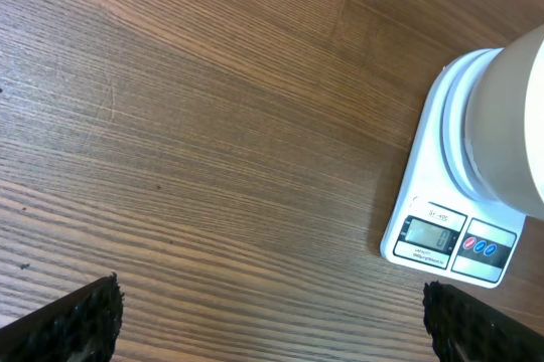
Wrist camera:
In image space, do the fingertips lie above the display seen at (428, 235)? No
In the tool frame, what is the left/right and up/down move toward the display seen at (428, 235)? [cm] Right: 13.3cm, down: 10.0cm
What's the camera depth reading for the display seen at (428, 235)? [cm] About 29.2cm
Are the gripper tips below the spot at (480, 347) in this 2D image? No
